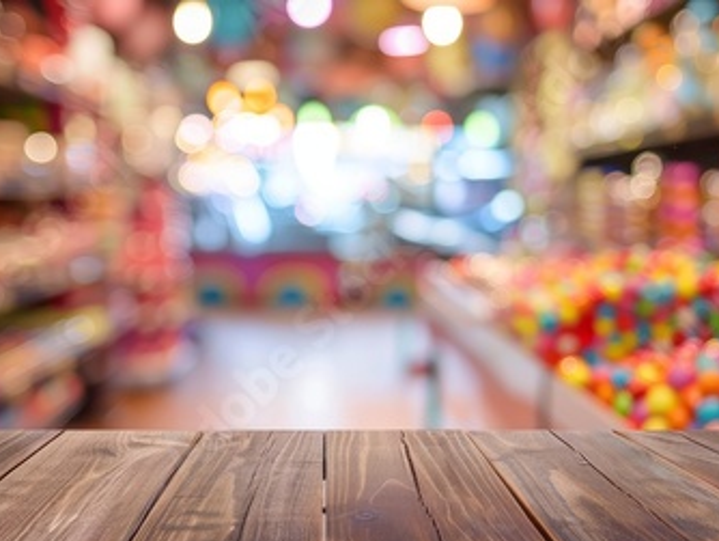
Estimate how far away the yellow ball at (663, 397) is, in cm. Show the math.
Edges: (644, 399), (678, 399)
True size ≈ 8.8 cm
Size in pixels = 678 - 644 = 34 px
Focal length ≈ 890 px
Distance from the camera = focal length · true size / size in pixels = 890 · 8.8 / 34 = 230.4 cm
